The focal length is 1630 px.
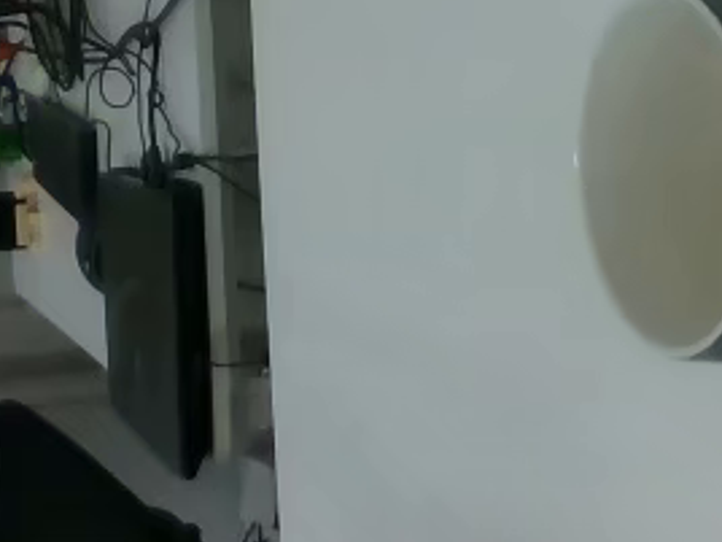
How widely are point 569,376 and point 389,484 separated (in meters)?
0.216

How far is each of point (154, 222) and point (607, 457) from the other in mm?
921

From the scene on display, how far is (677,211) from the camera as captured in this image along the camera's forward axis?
338mm

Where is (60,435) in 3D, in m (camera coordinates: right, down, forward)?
(-0.437, 0.240, 2.446)

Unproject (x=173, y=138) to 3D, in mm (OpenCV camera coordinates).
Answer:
(-168, -119, 1480)

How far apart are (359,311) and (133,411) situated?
81.2 cm

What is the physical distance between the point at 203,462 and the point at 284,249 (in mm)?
621

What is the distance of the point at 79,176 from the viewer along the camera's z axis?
1.873m

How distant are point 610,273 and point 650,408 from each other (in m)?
0.179

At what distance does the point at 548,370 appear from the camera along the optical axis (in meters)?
0.601

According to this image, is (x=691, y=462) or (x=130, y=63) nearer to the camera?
(x=691, y=462)

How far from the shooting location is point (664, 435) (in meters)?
0.524

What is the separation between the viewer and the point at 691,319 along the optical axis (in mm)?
331

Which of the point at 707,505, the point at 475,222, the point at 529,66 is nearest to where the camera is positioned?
the point at 707,505

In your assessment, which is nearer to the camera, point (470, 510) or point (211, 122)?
point (470, 510)

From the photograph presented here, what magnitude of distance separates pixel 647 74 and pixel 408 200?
15.06 inches

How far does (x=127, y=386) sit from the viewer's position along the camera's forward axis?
5.203ft

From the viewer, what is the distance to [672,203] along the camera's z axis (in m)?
0.340

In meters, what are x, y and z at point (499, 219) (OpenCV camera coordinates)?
(0.054, -0.020, 0.631)

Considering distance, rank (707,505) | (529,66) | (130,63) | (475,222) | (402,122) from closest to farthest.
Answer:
(707,505)
(529,66)
(475,222)
(402,122)
(130,63)

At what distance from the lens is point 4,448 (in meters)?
2.548

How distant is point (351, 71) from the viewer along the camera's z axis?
78.1cm

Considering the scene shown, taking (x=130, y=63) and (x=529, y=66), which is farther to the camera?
(x=130, y=63)
